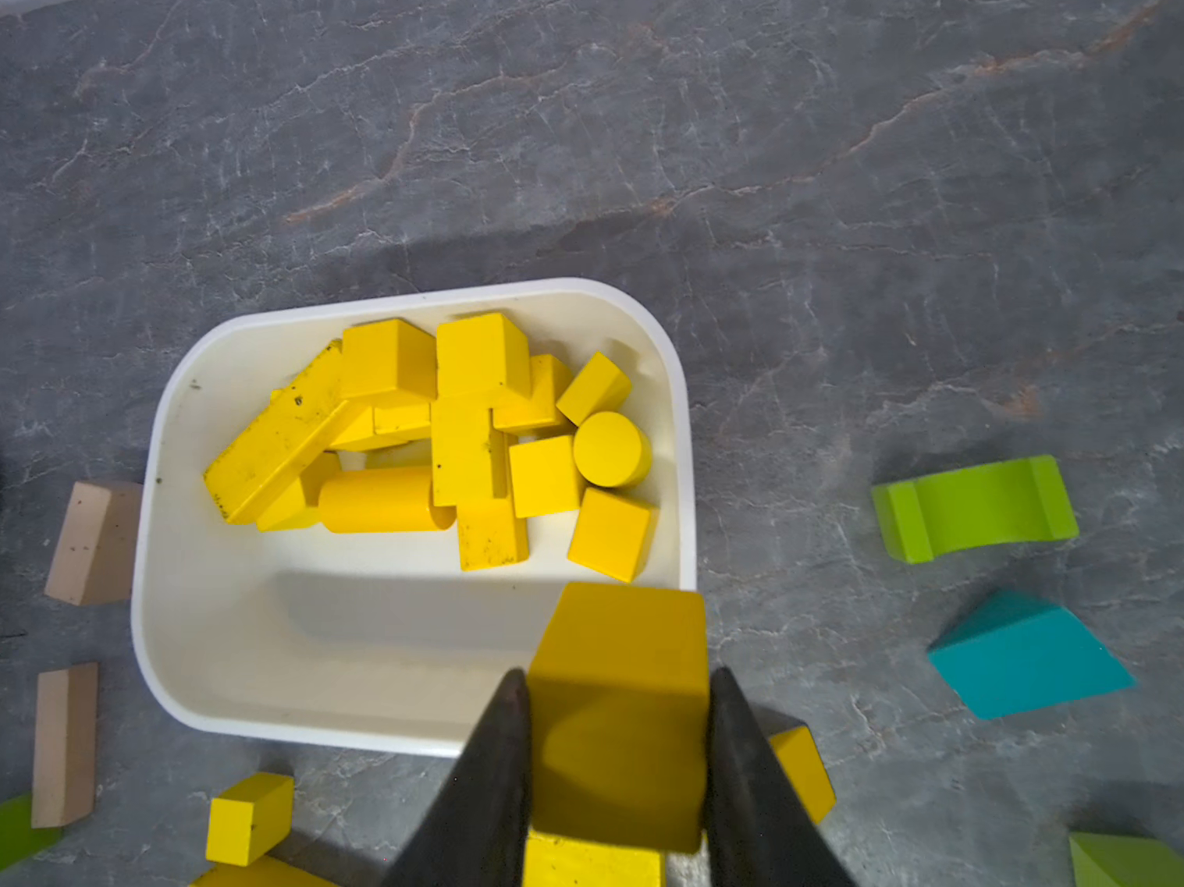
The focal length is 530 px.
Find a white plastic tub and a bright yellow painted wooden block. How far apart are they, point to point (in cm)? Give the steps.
White plastic tub: pixel (311, 734), depth: about 19.9 cm
Bright yellow painted wooden block: pixel (621, 623), depth: about 9.8 cm
Offset across the image: about 13.9 cm
Depth offset = 19.9 - 9.8 = 10.1 cm
Total distance = sqrt(offset across the image^2 + depth offset^2) = sqrt(13.9^2 + 10.1^2) = 17.2 cm
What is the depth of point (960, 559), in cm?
21.9
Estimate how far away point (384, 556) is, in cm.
27.4
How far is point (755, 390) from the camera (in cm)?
24.8
